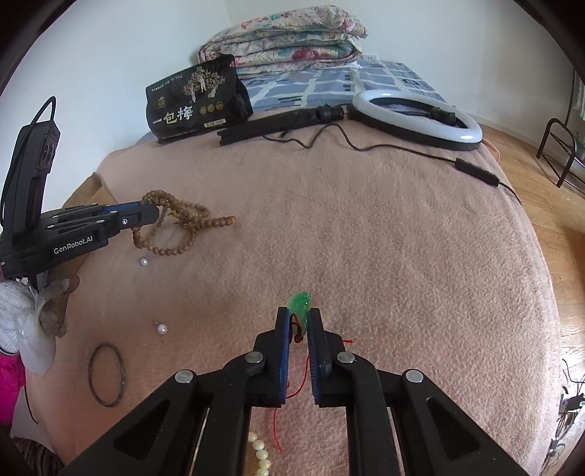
deeper of the spot at (222, 364) and the spot at (241, 135) = The spot at (241, 135).
camera depth of the spot at (371, 67) = 71.5 centimeters.
farthest of the spot at (144, 240) and the spot at (425, 229) = The spot at (144, 240).
